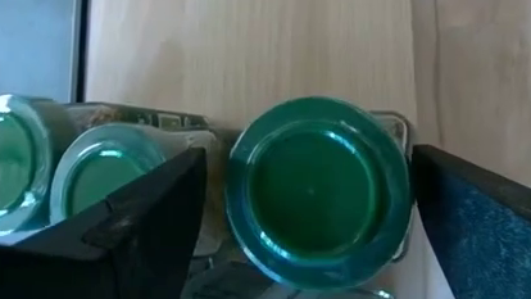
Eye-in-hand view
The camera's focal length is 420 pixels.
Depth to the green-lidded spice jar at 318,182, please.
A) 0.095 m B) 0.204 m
A

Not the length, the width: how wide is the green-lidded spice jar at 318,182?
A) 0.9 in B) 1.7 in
B

